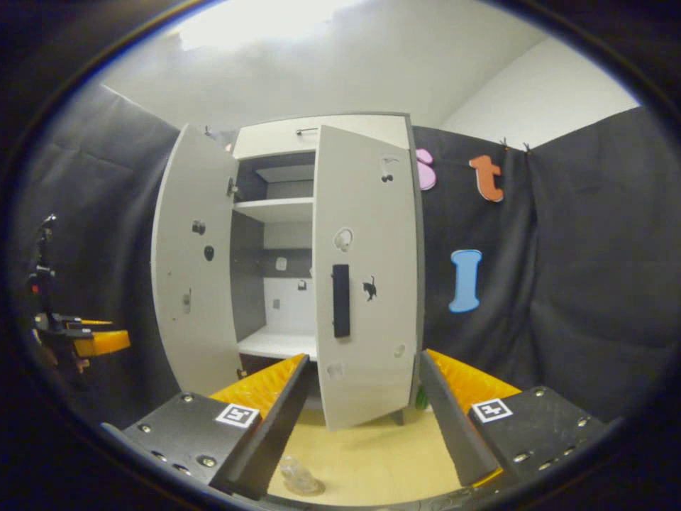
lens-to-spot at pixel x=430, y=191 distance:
90.3 cm
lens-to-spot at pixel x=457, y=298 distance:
88.7 cm
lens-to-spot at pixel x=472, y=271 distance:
89.0 cm
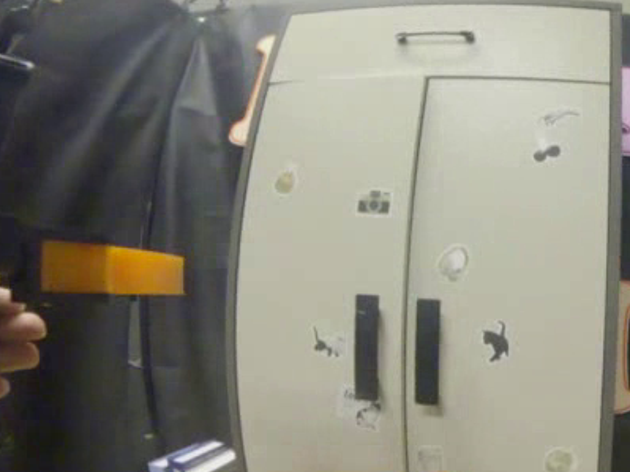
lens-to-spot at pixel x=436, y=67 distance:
68.2 cm
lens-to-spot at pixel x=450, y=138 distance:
65.0 cm
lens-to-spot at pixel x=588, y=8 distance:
62.6 cm
